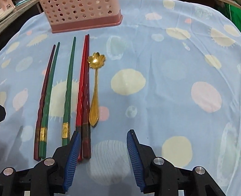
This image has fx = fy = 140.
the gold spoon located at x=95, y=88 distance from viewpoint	18.9 centimeters
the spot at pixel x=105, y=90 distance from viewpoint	18.4 centimeters
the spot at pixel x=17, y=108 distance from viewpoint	18.3 centimeters
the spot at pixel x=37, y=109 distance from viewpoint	17.8 centimeters
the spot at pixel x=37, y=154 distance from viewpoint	13.5 centimeters
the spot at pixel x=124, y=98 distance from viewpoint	17.5 centimeters
